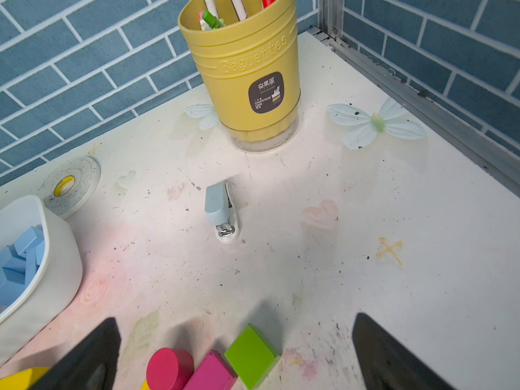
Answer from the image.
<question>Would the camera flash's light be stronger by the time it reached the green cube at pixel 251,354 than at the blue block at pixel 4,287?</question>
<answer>yes</answer>
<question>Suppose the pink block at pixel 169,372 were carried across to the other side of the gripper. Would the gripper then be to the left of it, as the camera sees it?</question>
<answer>yes</answer>
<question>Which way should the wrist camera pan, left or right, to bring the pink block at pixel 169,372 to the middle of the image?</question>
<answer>left</answer>
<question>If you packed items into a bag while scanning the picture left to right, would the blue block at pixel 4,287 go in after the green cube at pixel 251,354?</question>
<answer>no</answer>
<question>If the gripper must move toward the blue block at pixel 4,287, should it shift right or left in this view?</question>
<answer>left</answer>
